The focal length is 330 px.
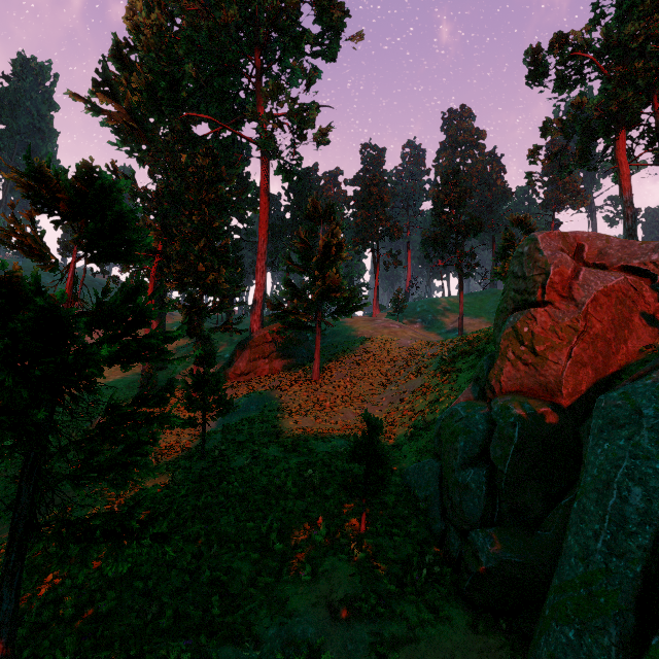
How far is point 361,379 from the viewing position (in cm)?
2891

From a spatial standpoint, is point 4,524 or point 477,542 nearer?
point 477,542

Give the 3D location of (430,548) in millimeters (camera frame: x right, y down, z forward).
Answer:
(3119, 6729, 10133)

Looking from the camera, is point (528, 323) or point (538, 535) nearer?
point (538, 535)

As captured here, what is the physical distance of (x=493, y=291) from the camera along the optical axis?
219ft

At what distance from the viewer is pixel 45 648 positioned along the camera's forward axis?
762 centimetres

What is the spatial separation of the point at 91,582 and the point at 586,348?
16.6 meters

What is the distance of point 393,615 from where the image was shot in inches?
319

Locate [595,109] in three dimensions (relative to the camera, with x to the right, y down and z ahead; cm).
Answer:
(2340, -1933, 2897)

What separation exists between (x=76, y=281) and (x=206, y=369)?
400 inches

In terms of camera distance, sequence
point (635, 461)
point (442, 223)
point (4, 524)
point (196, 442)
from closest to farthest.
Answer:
point (635, 461)
point (4, 524)
point (196, 442)
point (442, 223)

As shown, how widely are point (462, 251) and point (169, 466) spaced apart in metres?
38.9

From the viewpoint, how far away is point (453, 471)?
10727 mm

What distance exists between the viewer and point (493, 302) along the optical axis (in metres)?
62.6

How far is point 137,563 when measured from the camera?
1002cm

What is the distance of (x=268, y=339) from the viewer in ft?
117

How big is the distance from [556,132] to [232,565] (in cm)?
4277

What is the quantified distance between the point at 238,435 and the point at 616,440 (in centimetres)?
1836

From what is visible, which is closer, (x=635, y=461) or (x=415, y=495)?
(x=635, y=461)

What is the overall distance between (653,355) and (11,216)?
58.8ft

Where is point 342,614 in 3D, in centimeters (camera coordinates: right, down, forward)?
(32, 699, 809)

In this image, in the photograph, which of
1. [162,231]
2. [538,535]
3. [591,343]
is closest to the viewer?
[538,535]

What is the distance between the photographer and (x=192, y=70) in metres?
33.5
